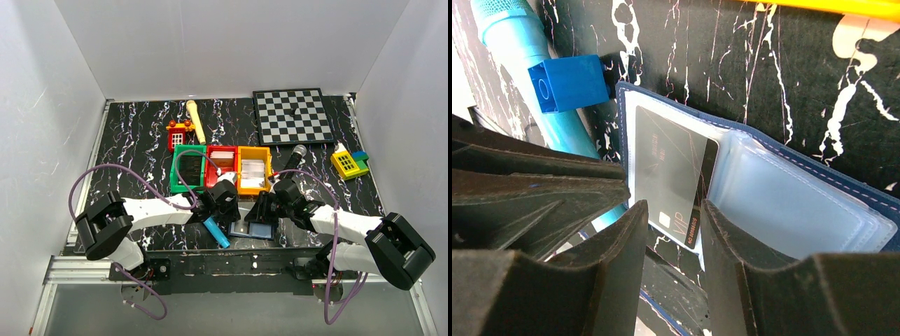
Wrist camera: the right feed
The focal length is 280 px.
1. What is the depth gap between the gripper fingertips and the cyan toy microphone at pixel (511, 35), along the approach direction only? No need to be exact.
13 centimeters
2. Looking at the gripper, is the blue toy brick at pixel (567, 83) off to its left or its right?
left
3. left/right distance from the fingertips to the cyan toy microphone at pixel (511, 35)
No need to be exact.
left: 12 centimeters
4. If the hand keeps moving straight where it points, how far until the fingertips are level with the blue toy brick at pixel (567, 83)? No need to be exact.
7 centimeters
